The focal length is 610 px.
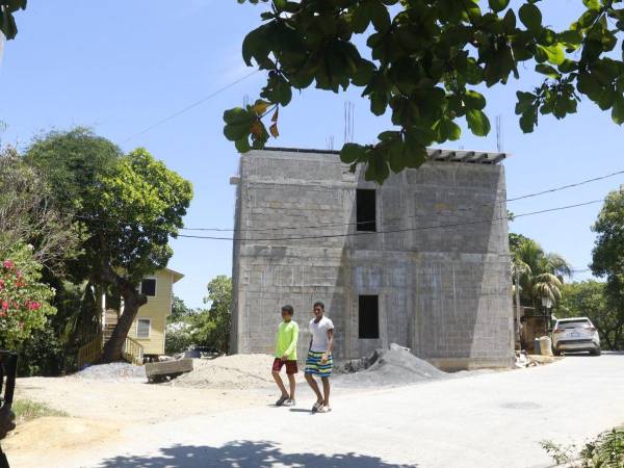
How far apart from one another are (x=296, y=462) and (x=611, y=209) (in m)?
33.7

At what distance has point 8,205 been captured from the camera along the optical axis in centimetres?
1491

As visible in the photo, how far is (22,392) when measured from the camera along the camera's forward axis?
11.8 metres

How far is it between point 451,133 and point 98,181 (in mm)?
18062

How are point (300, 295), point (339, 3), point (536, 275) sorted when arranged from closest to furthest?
point (339, 3), point (300, 295), point (536, 275)

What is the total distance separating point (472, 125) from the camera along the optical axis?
4.33 meters

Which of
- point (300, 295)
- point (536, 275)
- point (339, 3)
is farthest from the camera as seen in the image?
point (536, 275)

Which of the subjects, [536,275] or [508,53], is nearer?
[508,53]

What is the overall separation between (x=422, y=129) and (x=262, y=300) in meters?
15.8

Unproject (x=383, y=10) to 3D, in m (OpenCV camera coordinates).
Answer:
(0.40, -1.26, 3.44)

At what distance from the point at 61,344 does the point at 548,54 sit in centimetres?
2326

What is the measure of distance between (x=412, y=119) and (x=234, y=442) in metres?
4.11

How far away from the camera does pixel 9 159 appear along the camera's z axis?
648 inches

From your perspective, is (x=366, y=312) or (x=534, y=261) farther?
(x=534, y=261)

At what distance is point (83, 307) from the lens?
24781 millimetres

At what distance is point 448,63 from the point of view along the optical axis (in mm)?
3965

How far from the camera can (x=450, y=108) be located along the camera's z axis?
14.1 feet

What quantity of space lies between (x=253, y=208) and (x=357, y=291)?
4341mm

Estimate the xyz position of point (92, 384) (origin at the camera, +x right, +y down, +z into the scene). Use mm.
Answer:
(-5347, 3653, 14852)

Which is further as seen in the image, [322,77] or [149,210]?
[149,210]

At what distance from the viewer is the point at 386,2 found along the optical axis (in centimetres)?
354

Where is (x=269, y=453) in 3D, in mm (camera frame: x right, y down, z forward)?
(-403, 2107, 5852)

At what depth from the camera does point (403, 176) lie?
21078 mm
